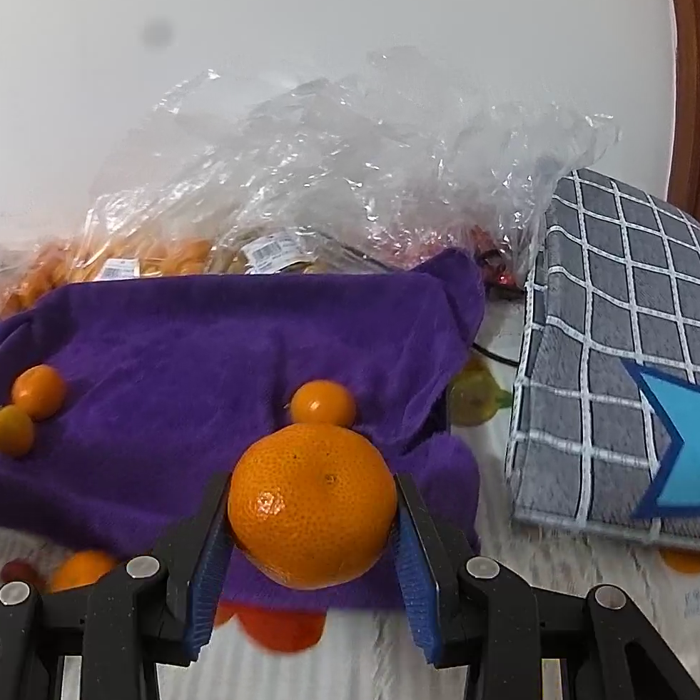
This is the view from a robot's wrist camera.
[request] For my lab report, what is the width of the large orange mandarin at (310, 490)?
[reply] 4.1 centimetres
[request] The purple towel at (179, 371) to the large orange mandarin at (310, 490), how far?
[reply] 21.7 centimetres
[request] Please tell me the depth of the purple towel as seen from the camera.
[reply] 29.3 centimetres
